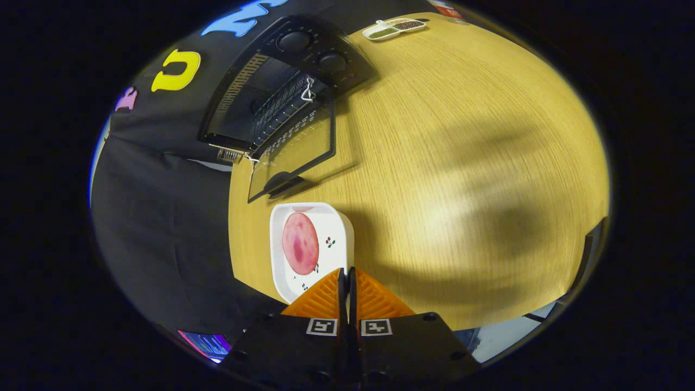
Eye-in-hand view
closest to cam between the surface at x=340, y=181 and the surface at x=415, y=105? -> The nearer one is the surface at x=415, y=105.
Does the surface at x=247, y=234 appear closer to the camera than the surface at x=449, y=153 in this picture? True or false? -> False
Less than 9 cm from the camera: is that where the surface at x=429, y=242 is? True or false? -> False
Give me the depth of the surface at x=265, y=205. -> Looks like 37 cm.
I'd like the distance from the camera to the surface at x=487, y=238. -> Roughly 11 cm.
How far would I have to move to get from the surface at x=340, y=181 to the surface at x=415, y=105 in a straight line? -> Best guess: 14 cm.
